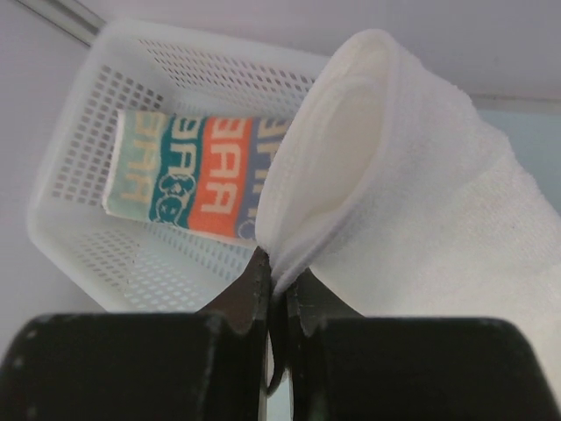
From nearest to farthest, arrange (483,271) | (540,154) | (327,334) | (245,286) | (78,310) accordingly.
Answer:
(327,334) → (245,286) → (483,271) → (540,154) → (78,310)

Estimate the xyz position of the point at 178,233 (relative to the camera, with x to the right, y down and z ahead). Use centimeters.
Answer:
(-11.8, 2.5, 40.3)

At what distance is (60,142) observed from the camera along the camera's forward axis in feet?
1.20

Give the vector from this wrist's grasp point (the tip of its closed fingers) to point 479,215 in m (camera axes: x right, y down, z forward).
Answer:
(0.102, -0.016, 0.018)

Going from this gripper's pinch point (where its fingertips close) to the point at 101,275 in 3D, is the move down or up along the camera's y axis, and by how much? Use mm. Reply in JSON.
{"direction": "down", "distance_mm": 45}

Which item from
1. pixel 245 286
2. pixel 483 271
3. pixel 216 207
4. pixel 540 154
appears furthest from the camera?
pixel 216 207

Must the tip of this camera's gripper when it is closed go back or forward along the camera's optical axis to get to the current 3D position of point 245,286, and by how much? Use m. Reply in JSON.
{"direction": "back", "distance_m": 0.053}

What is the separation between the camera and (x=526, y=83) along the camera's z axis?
0.26 m

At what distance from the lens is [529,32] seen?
0.690 ft

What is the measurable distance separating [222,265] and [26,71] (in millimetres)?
286

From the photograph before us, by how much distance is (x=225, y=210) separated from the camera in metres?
0.35

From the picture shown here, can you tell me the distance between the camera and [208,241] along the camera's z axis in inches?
14.84

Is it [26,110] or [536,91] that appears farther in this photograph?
[26,110]

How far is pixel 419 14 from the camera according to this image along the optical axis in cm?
22.3

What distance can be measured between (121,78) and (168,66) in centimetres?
5.5

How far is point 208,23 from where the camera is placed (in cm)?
30.9

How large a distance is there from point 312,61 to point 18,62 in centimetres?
30.7

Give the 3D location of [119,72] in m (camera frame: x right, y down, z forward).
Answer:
(-0.176, -0.155, 0.375)

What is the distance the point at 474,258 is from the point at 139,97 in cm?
38.3

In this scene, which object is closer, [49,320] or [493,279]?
[49,320]

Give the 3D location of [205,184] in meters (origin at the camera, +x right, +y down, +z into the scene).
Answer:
(-0.079, -0.030, 0.369)

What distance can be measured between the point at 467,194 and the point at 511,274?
0.06 m

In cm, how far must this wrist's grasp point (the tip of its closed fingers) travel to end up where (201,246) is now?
24.9

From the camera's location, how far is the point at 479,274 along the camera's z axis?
0.580 feet

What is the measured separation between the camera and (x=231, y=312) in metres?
0.08

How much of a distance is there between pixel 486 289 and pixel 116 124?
394mm

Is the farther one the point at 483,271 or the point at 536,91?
the point at 536,91
